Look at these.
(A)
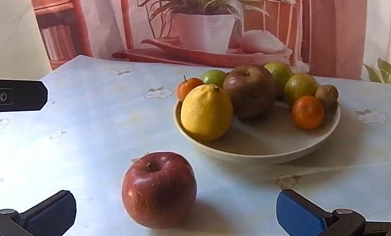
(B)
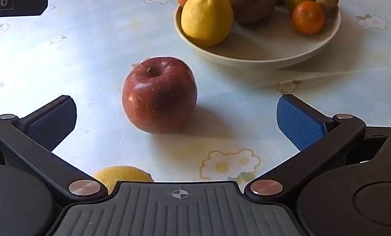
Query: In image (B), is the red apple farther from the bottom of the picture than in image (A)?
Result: yes
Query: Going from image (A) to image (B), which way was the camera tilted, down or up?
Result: down
